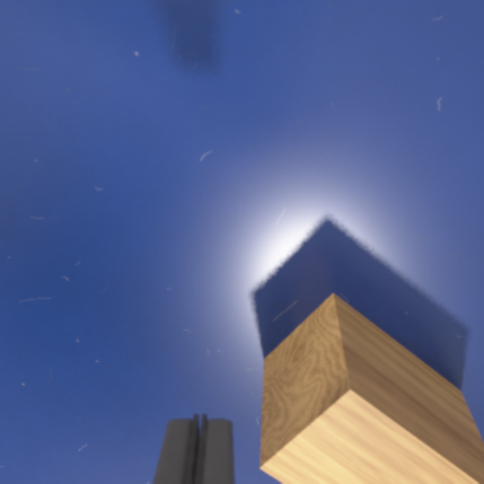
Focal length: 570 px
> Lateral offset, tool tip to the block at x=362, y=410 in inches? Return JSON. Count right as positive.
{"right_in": 1.8}
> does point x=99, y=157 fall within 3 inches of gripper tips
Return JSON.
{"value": false}
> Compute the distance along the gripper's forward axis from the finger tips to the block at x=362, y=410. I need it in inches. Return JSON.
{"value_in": 1.8}
